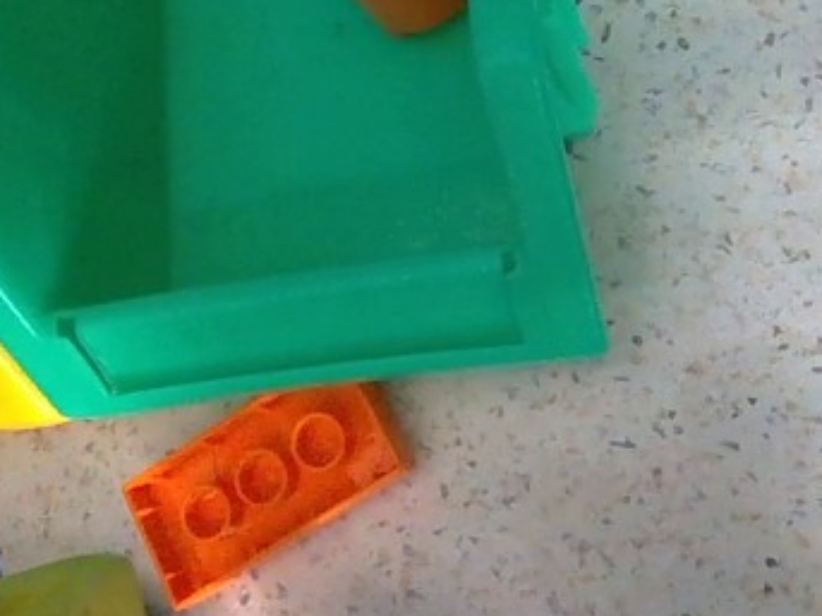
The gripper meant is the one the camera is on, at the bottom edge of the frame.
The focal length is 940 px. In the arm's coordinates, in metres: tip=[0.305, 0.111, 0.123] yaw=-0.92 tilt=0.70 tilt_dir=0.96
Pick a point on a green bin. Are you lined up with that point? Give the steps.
Green bin: pixel (204, 317)
Where the gripper would land if lowered vertically: (640, 519)
Error right in the picture: about -0.078 m
Error up in the picture: about 0.041 m
Picture right, in the arm's axes = (cos(yaw), sin(yaw)) = (cos(-0.92), sin(-0.92)) = (0.606, -0.796)
Picture up, in the arm's axes = (-sin(yaw), cos(yaw)) = (0.796, 0.606)
Move = error right * picture right + error up * picture up = -0.078 * (0.606, -0.796) + 0.041 * (0.796, 0.606) = (-0.015, 0.087) m
Target = tip + move = (0.305, 0.111) + (-0.015, 0.087) = (0.290, 0.198) m
Distance to move = sqrt((-0.015)^2 + 0.087^2) = 0.088 m
Lined up (within 0.02 m)? 0.088 >= 0.02, so no
